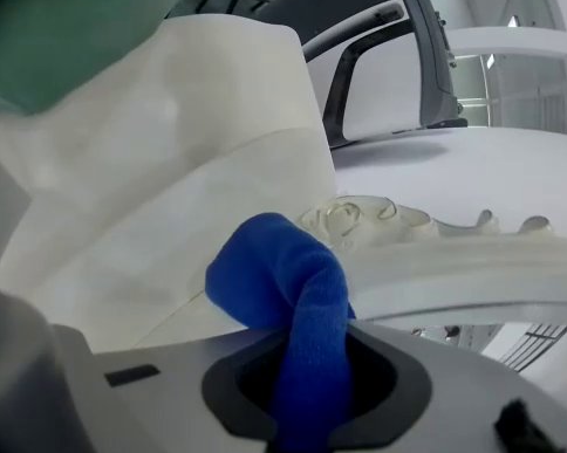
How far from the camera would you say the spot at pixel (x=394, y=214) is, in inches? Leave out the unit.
7.4

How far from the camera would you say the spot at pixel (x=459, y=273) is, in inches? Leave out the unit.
3.3

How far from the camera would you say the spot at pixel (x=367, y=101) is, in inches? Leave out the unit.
16.8

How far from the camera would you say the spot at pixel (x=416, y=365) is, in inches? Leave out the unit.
1.8

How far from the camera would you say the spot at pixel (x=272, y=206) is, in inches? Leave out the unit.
9.5

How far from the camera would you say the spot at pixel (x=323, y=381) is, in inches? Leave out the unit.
2.4

